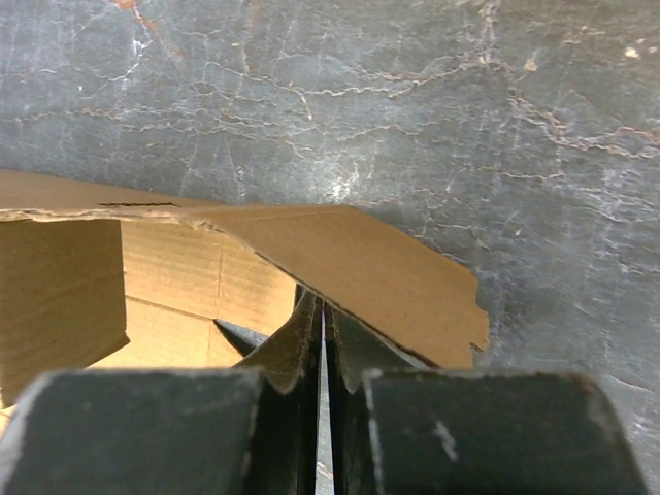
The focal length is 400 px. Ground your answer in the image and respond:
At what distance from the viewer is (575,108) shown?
119 mm

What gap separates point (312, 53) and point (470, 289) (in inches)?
3.96

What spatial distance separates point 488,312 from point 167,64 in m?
0.162

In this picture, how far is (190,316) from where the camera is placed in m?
0.188

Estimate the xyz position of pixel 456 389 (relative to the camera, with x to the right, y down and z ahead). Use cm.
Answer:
(1.1, 1.2, 3.3)

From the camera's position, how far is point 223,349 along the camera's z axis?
18.5 cm

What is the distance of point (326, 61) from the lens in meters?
0.145

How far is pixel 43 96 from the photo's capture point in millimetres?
199

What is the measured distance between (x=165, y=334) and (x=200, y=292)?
0.112 feet

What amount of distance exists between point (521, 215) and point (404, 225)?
0.123ft

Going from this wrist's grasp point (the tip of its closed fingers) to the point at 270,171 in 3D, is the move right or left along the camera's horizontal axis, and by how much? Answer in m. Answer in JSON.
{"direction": "left", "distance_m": 0.020}

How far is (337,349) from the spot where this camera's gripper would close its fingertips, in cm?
6.2

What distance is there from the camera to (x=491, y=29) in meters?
0.125

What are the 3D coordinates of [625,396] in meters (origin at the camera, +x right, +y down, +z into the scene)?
(0.091, 0.045, 0.122)

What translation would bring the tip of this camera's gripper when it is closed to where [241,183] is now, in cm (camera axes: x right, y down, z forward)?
(-3.3, -4.5, 1.4)

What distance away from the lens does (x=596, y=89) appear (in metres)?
0.117

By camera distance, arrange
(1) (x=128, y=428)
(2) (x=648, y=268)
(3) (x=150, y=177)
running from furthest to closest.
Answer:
(3) (x=150, y=177), (2) (x=648, y=268), (1) (x=128, y=428)

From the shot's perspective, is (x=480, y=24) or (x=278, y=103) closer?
(x=480, y=24)

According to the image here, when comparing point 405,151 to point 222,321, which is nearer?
point 405,151

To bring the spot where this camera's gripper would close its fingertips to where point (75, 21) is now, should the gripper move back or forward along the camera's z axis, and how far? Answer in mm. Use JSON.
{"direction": "forward", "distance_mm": 37}

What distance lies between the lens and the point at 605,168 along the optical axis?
0.388ft

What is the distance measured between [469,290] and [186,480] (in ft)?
0.373

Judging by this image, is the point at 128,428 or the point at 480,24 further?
the point at 480,24

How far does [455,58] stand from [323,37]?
0.048 metres

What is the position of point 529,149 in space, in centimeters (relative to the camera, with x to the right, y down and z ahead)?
(6.3, -3.1, 12.5)

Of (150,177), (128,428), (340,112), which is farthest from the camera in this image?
(150,177)

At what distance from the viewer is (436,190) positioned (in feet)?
0.447
